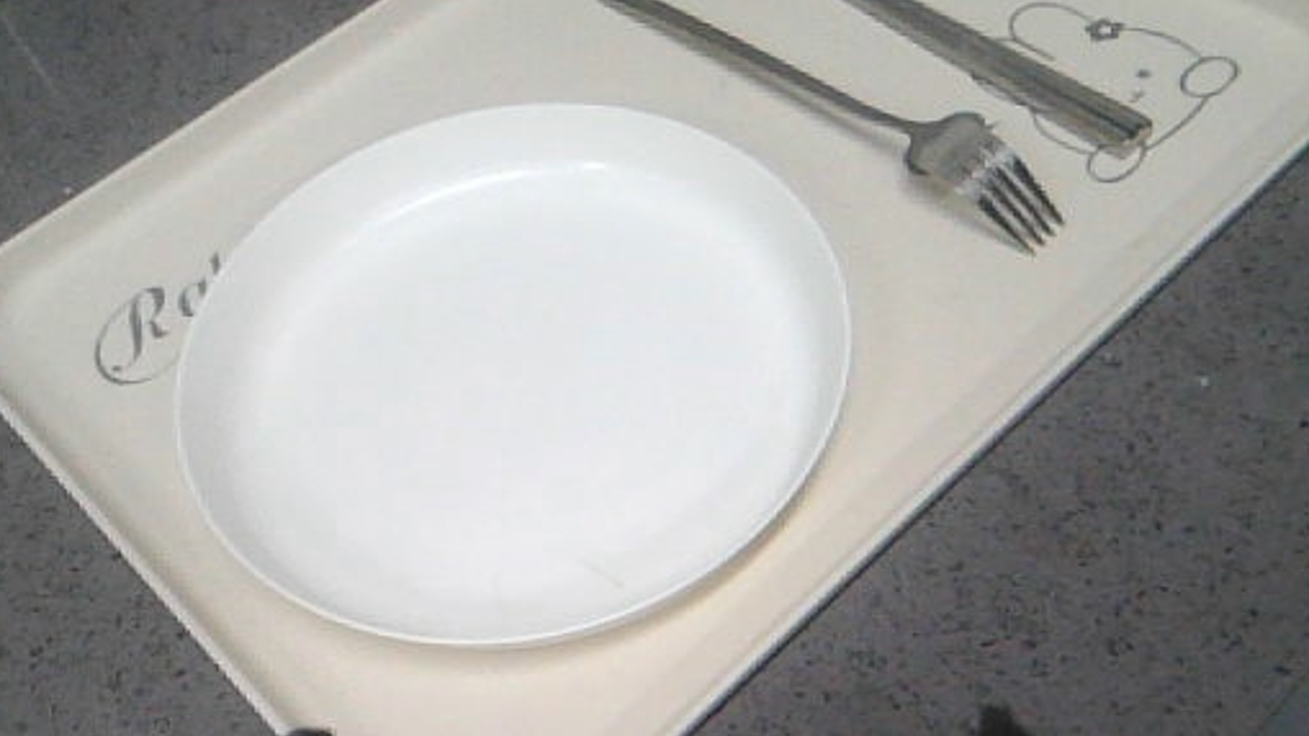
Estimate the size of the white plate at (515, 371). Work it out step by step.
Actual size ≈ 18.6 cm
Edges: (178, 375), (844, 375)
Size in the image = 844 - 178 = 666 px
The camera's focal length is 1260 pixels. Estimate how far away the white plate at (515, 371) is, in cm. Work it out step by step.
Distance from the camera = focal length * actual size / size in the image = 1260 * 18.6 / 666 = 35.2 cm
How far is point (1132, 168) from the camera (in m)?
0.38
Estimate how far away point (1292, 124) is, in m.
0.39
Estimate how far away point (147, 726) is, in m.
0.32
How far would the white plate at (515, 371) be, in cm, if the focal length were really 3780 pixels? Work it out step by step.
Distance from the camera = focal length * actual size / size in the image = 3780 * 18.6 / 666 = 105.6 cm
